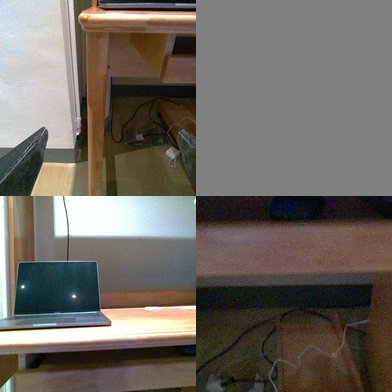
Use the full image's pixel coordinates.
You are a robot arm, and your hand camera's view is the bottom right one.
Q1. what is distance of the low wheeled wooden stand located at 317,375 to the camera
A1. 98.0 cm

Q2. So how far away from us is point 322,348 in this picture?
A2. 109.8 cm

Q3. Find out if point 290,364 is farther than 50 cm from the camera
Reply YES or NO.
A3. YES

